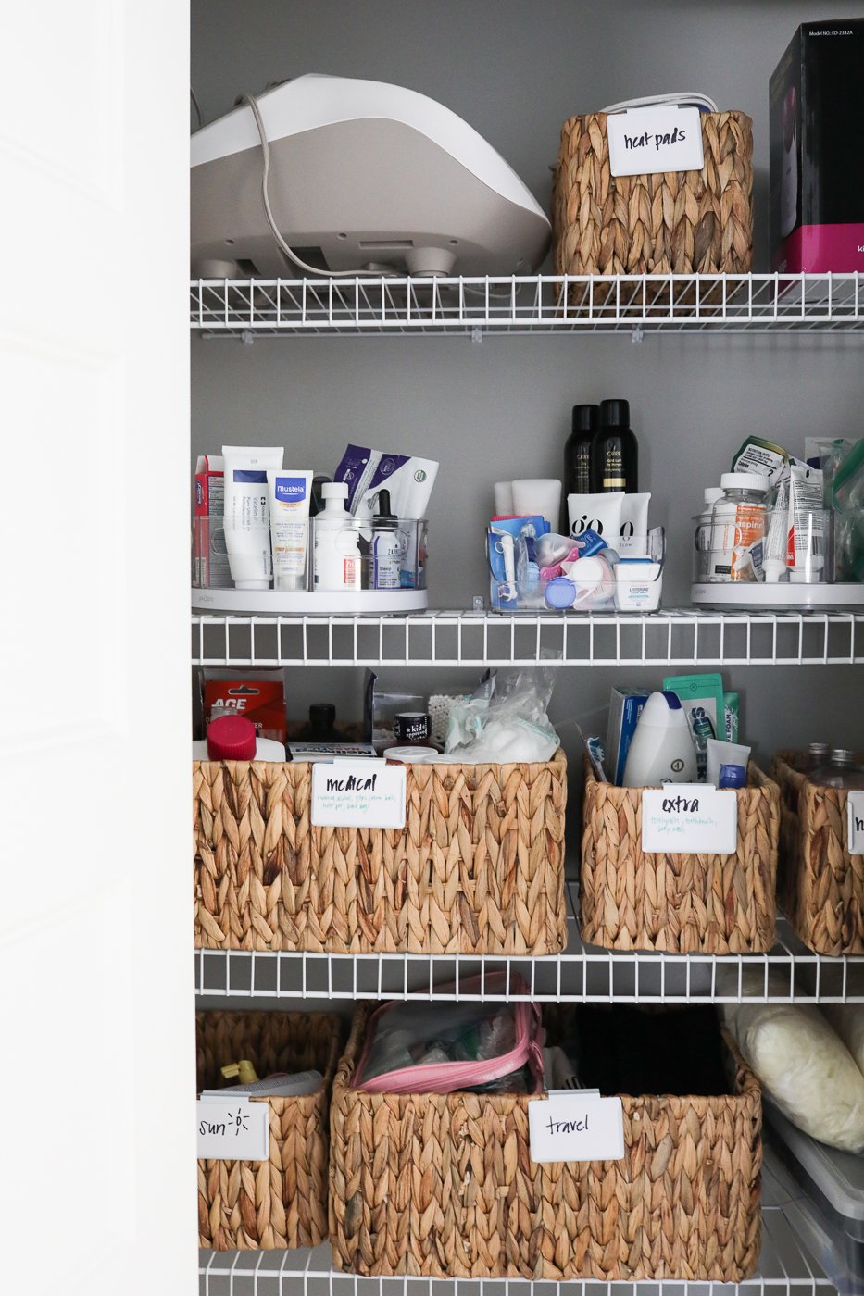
Input: The clear acrylic organizer bin at pixel [311, 573], length end to end? Use feet. Answer in JSON.
Output: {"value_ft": 0.8}
Input: Decide: the tube of ointment at pixel [248, 514] or the woven water hyacinth basket at pixel [532, 1208], larger in actual size. Answer in JSON.
Output: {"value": "woven water hyacinth basket"}
Input: Q: distance between the clear acrylic organizer bin at pixel [311, 573] and the tube of ointment at pixel [248, 514]? Use feet. Answer in JSON.
Output: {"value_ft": 0.3}
